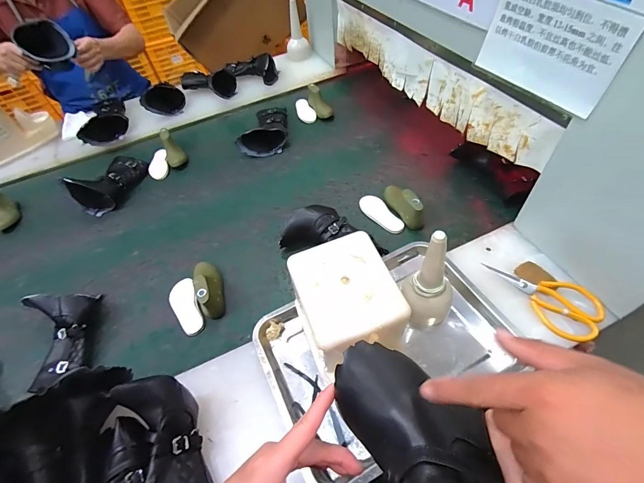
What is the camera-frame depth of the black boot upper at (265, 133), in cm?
102.5
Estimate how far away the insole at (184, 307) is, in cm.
68.3
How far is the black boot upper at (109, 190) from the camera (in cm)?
89.8
